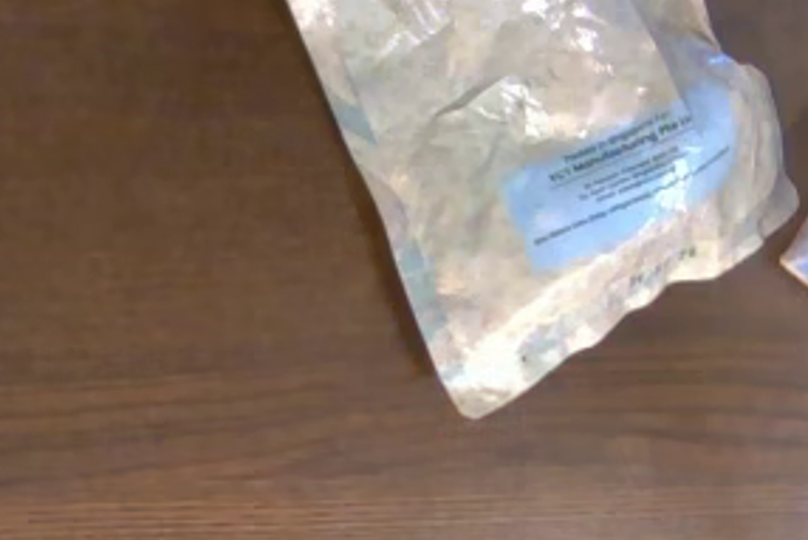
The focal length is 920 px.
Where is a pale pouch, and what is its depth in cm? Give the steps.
Location: (560, 131)
Endpoints: (353, 158), (704, 8)
Size in the image = √((704 - 353)² + (158 - 8)²) = 382 px
Physical size ≈ 12.6 cm
Distance from the camera = focal length · physical size / size in the image = 920 · 12.6 / 382 = 30.3 cm
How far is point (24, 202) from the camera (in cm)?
28.9
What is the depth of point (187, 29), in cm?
29.4
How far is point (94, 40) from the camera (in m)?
0.29
